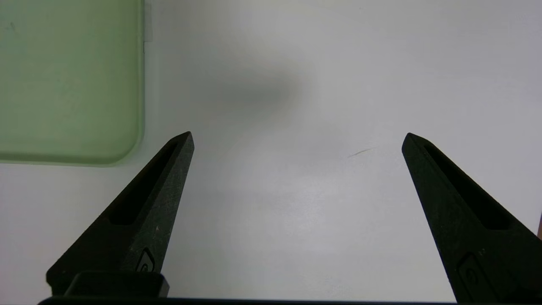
The spot at pixel x=251, y=59 is how far from the camera? [cm] It's about 24.5 cm away.
the depth at the spot at pixel x=39, y=40? [cm] Around 23.0 cm.
How far away from the viewer does the spot at pixel x=45, y=187 sit? [cm] 24.8 cm from the camera.
Distance of the spot at pixel x=304, y=170 from the lens? [cm] Close to 26.2 cm.
please estimate depth for the spot at pixel x=376, y=75
[cm] Maybe 25.4 cm.
If I drew a straight line from the spot at pixel x=39, y=40 to the spot at pixel x=297, y=205, how long would it be? [cm] Somewhere around 26.7 cm.
How far away does the spot at pixel x=297, y=205 sit from the point where this was shot? [cm] Close to 26.6 cm.
